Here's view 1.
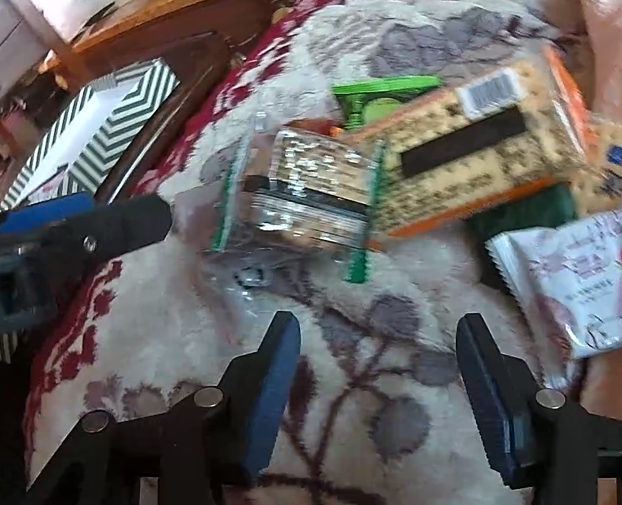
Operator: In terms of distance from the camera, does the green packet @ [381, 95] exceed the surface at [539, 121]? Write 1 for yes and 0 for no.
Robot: 1
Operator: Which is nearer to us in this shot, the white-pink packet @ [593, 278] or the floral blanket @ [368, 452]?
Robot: The white-pink packet.
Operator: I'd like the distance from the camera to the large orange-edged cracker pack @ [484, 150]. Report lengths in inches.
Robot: 5.8 in.
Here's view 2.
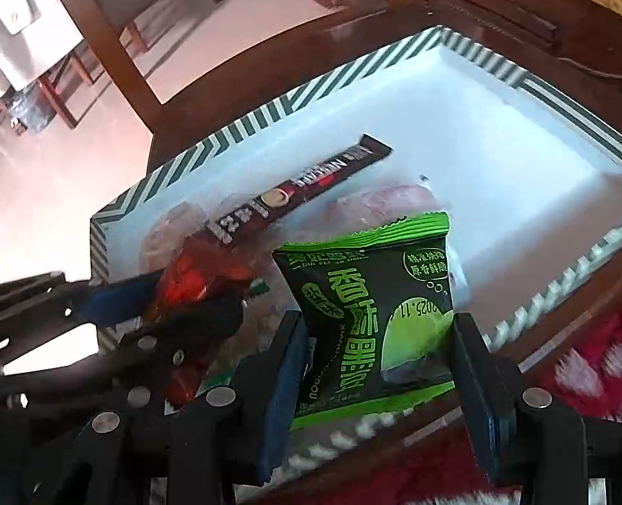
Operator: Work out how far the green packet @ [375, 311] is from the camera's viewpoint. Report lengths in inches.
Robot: 4.3 in.
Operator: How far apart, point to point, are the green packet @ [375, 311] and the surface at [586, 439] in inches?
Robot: 2.6 in.
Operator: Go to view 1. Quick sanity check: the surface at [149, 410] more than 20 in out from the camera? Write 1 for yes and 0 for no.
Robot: 0
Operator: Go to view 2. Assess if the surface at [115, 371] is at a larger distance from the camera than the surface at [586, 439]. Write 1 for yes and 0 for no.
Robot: 1
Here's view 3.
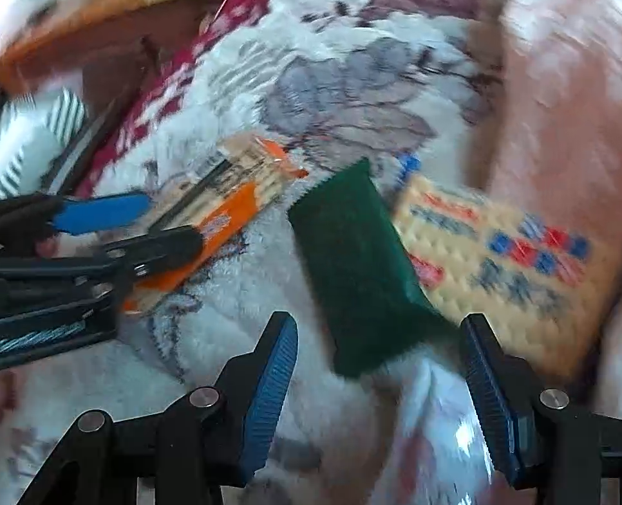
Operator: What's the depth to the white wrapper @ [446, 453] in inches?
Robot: 4.8 in.
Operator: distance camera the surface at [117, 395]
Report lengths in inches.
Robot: 7.7 in.
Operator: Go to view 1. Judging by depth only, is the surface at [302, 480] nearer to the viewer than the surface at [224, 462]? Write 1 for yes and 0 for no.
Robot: 0
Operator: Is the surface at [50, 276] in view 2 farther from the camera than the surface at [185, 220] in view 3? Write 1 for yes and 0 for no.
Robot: 0
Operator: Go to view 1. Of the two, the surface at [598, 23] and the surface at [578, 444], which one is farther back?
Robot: The surface at [598, 23].
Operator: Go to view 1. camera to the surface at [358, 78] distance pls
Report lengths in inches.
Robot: 10.4 in.
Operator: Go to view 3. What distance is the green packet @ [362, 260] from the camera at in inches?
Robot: 6.6 in.
